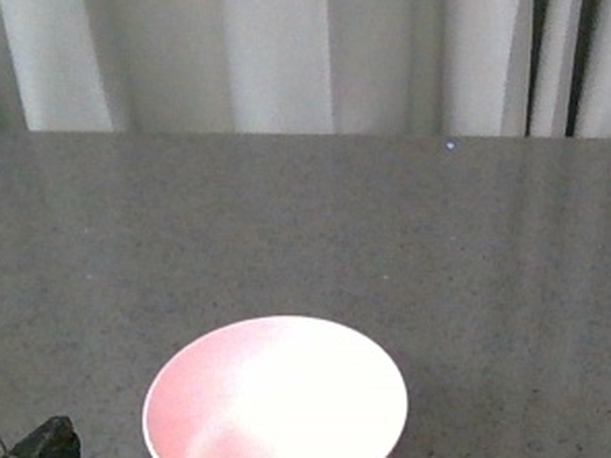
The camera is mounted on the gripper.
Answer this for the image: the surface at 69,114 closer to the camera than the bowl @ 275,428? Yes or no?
no

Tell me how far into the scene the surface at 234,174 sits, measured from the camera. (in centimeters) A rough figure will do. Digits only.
65

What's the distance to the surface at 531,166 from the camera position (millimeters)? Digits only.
650

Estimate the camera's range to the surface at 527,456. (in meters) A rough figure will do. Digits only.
0.39

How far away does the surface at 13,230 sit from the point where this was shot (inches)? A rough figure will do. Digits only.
23

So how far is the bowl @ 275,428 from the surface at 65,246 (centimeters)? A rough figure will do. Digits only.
23

